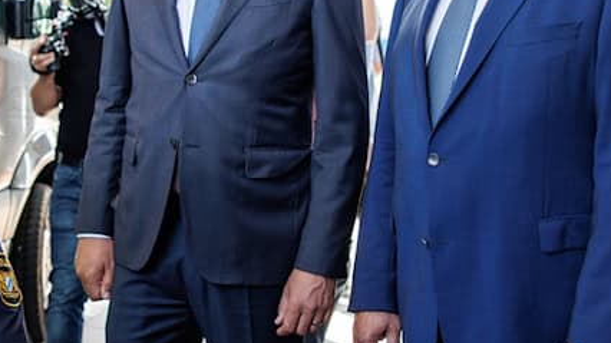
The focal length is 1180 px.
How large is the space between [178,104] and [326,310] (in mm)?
584

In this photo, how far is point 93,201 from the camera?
9.61 ft

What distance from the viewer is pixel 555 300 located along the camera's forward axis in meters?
2.20

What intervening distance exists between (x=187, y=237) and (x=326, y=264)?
0.34 meters

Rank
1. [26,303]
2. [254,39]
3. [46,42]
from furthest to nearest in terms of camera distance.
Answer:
[26,303], [46,42], [254,39]

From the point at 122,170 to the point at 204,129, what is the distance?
0.31 meters

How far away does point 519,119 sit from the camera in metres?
2.15

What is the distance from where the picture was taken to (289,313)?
268 centimetres

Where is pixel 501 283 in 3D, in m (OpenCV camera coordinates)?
(0.36, 0.21, 2.20)

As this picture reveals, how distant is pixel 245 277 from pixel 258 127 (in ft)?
1.14

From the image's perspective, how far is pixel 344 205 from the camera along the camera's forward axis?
2.66m

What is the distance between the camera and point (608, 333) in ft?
6.88

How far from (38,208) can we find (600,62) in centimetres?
374

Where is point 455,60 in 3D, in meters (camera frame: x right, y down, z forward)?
(0.29, -0.21, 2.28)

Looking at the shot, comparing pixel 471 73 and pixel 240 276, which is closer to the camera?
pixel 471 73

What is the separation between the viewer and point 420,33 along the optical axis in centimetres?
233

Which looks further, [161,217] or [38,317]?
[38,317]

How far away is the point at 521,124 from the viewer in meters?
2.15

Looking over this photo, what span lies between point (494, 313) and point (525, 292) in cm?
7

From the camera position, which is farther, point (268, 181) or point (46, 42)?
point (46, 42)

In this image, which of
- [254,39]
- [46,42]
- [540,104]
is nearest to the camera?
[540,104]

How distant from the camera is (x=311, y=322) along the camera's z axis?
8.83 ft

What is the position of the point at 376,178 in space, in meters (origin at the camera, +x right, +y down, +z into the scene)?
(0.15, 0.01, 2.49)
